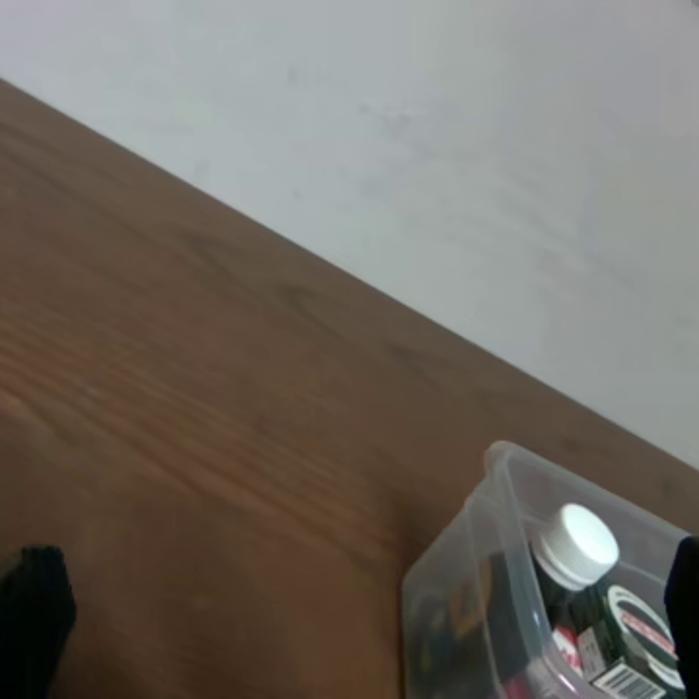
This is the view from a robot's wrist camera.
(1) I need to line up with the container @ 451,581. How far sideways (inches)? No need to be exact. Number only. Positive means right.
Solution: +2
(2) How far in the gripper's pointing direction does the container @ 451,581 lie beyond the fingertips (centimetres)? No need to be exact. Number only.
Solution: 14
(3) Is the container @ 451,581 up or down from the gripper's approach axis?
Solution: down
